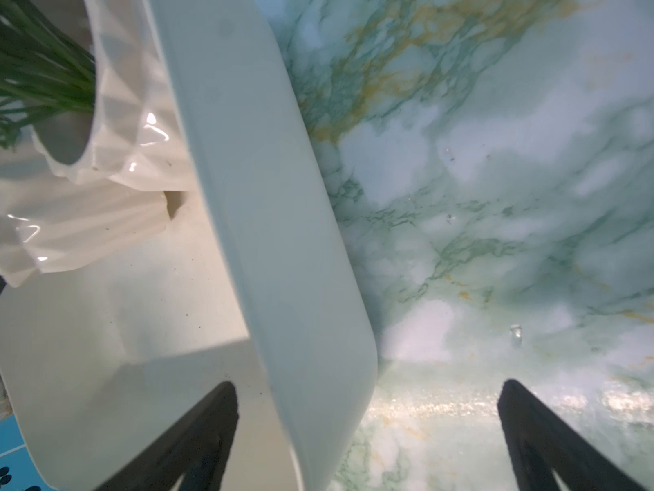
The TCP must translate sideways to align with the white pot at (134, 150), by 91 millimetres to the left.
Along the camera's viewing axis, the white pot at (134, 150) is 108 millimetres out.
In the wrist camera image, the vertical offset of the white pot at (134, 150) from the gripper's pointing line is 69 millimetres up.
